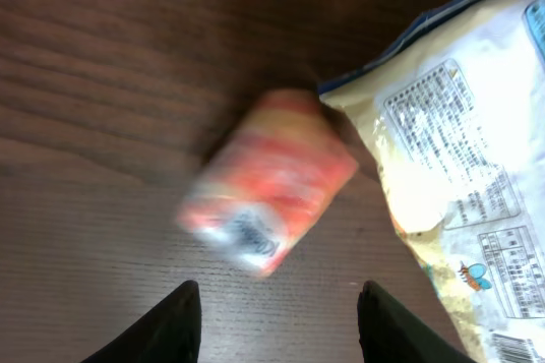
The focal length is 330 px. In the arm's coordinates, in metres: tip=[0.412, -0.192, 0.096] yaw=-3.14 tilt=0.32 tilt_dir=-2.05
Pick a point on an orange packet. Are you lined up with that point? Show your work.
Orange packet: at (268, 184)
Going straight down, the gripper lands at: (256, 239)
Gap right in the picture ~ 0.005 m
Gap up in the picture ~ 0.025 m
Picture right, in the arm's axes = (cos(yaw), sin(yaw)) = (cos(-3.14), sin(-3.14)) = (-1.000, -0.002)
Picture up, in the arm's axes = (-sin(yaw), cos(yaw)) = (0.002, -1.000)
Move = gap right * picture right + gap up * picture up = 0.005 * (-1.000, -0.002) + 0.025 * (0.002, -1.000) = (-0.005, -0.025) m
Target = tip + move = (0.412, -0.192) + (-0.005, -0.025) = (0.407, -0.217) m
Length of the move = sqrt((-0.005)**2 + (-0.025)**2) = 0.025 m
Lined up (within 0.02 m)? 0.025 >= 0.02, so no
